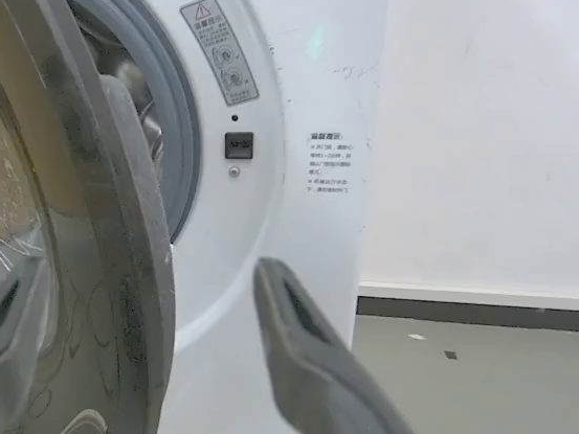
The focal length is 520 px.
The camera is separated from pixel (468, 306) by 106.7 centimetres.
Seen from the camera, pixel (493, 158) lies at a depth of 96.8 centimetres.
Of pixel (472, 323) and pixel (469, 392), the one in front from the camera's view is pixel (469, 392).
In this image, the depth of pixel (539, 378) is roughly 95.4 centimetres.
